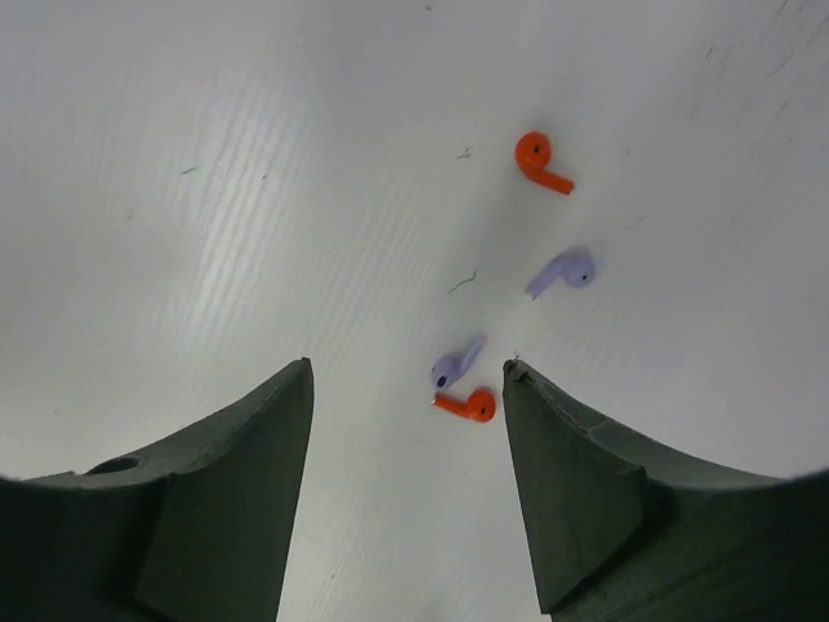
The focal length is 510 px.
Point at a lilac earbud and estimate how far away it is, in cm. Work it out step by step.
Location: (574, 264)
Endpoints: (534, 278), (593, 264)
Apparent size = sqrt((593 - 534)^2 + (278 - 264)^2) = 61 px
Physical size ≈ 2.7 cm
Depth = focal length * physical size / apparent size = 510 * 2.7 / 61 = 22.6 cm
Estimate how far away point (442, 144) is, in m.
0.223
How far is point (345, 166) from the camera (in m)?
0.227
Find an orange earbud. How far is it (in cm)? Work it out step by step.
Location: (534, 149)
Endpoints: (524, 137), (554, 190)
Apparent size = sqrt((554 - 524)^2 + (190 - 137)^2) = 61 px
Physical size ≈ 2.7 cm
Depth = focal length * physical size / apparent size = 510 * 2.7 / 61 = 22.6 cm
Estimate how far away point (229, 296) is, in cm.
25.0
